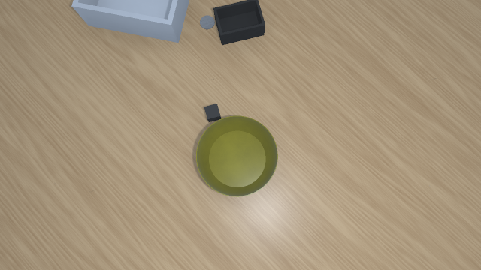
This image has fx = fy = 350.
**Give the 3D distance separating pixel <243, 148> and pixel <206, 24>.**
8.5 inches

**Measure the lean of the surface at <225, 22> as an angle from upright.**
90°

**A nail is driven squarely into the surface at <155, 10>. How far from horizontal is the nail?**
90°

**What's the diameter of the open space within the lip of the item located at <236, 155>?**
4.5 inches

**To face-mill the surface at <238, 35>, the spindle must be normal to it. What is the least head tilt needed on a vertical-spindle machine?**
90°

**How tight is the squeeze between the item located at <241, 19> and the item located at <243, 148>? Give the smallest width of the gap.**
5.2 inches

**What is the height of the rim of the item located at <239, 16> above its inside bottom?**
1.2 inches

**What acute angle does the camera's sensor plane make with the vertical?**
79°

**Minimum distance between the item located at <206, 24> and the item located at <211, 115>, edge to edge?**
5.3 inches

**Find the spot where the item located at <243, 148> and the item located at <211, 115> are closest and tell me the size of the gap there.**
0.6 inches

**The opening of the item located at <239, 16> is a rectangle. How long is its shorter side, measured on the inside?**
1.6 inches

